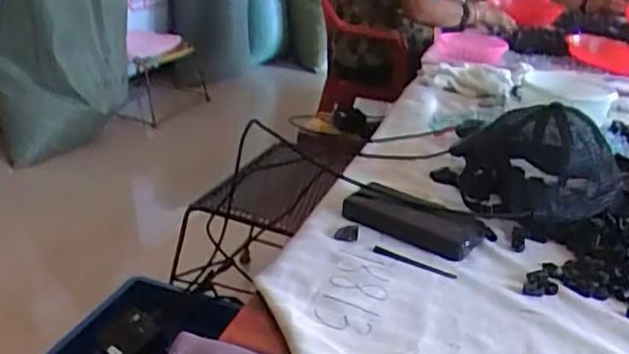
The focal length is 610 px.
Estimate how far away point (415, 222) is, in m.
0.713
